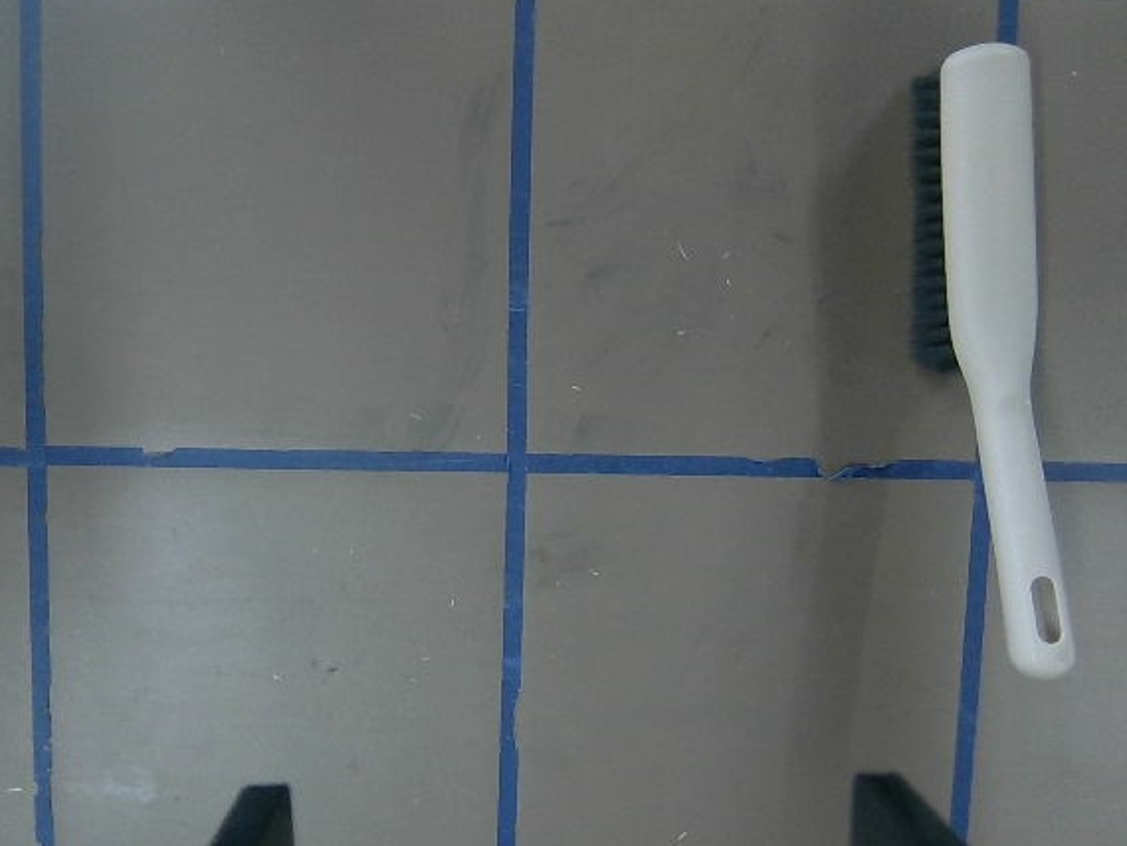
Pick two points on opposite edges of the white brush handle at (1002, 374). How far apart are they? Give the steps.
True span ≈ 27.1 cm
Edges: (978, 47), (1025, 673)
Span in the image = √((1025 − 978)² + (673 − 47)²) = 628 px
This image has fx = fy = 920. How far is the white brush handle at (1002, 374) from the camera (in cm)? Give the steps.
Depth = focal length × true span ÷ span in the image = 920 × 27.1 ÷ 628 = 39.7 cm
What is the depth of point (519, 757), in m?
0.481
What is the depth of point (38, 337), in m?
0.462
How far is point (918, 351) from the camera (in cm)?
45.9
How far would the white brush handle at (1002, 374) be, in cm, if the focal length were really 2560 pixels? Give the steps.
Depth = focal length × true span ÷ span in the image = 2560 × 27.1 ÷ 628 = 110.5 cm
